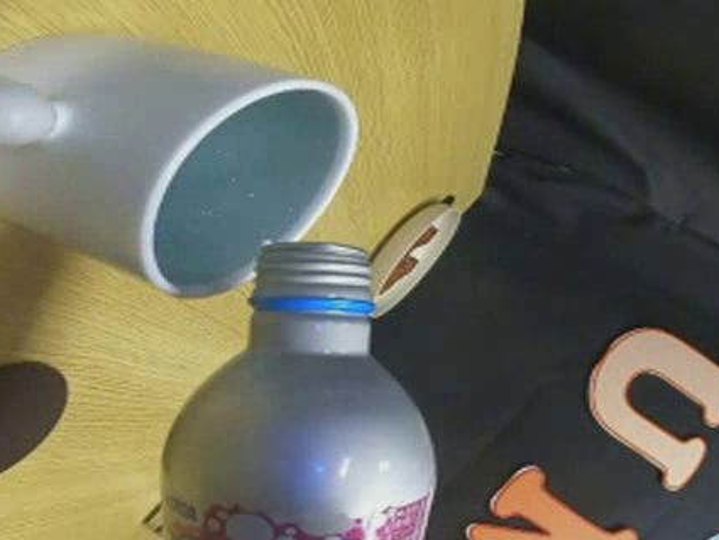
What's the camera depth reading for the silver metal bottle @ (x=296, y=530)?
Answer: about 9 cm
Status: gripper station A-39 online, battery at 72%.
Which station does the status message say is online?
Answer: Gripper station A-39
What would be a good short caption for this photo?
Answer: A white mug tilted over an open silver bottle.
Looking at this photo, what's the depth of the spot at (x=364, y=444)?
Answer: about 10 cm
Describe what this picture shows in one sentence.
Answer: A white mug is tipped over the open mouth of a silver bottle with a blue ring on its neck, against a yellow wood-grain surface and black fabric with orange letter-like cutouts.
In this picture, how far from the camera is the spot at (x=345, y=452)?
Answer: about 10 cm
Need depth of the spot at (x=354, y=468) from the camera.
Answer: about 10 cm
